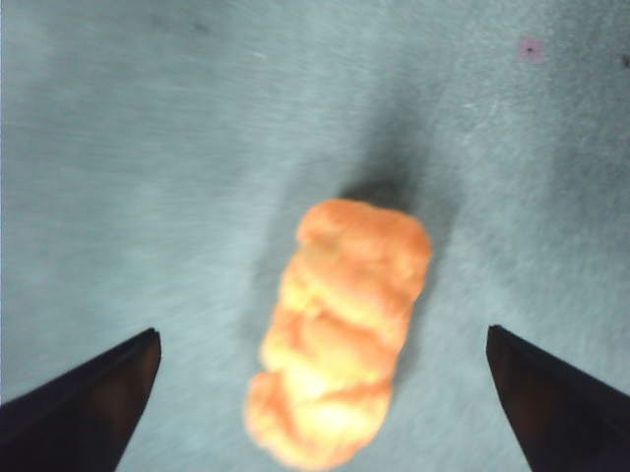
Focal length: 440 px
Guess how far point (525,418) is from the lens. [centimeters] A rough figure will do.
Around 10 cm.
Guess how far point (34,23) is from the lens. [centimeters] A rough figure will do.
Around 26 cm.
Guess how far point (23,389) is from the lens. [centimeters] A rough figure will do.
Around 25 cm.
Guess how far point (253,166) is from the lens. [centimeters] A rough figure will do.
Around 22 cm.
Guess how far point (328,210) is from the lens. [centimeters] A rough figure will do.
Around 17 cm.
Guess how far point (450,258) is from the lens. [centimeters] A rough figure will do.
Around 20 cm.
